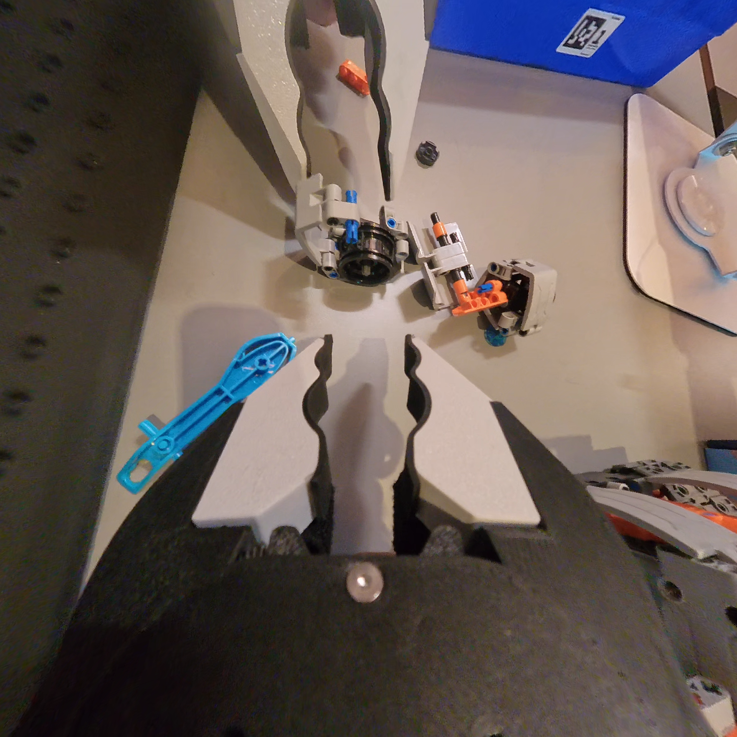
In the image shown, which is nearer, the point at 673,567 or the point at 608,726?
the point at 608,726

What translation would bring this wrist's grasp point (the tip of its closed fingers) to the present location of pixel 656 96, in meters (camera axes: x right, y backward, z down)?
(0.304, -0.174, -0.273)

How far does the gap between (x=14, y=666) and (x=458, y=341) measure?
0.778 feet

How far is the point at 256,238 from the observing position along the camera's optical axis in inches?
6.91

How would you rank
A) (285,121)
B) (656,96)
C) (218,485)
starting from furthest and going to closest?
(656,96) → (285,121) → (218,485)

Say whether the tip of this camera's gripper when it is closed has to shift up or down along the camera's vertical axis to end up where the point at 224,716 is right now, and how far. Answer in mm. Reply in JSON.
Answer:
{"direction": "down", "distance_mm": 57}

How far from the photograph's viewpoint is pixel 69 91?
0.141 m

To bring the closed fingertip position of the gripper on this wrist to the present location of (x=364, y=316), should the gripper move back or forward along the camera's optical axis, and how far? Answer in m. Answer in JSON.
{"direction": "forward", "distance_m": 0.034}

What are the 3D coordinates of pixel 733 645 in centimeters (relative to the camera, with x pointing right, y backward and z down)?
(10.6, -9.0, 8.1)

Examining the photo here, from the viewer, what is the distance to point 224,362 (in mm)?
159

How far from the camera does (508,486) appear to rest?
0.226ft

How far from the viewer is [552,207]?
0.251 metres

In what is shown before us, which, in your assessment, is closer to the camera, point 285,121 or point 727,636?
point 727,636

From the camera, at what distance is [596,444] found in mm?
220

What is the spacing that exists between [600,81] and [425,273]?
320mm

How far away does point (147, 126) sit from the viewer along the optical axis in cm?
15.1

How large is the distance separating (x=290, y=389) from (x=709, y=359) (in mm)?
372

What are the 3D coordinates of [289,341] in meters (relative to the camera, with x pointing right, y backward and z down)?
(-0.042, -0.163, -0.014)

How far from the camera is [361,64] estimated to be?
0.724 ft

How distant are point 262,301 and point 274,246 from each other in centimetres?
3.5

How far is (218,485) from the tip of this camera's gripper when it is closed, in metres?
0.099

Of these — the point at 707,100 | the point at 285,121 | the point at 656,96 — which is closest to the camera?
the point at 285,121

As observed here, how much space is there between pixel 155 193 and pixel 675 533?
256 mm

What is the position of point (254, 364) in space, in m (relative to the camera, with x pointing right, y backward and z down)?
(-0.057, -0.155, -0.002)

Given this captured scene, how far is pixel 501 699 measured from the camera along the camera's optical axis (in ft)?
0.127

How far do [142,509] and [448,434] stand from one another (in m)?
0.071

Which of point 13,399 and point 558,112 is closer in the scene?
point 13,399
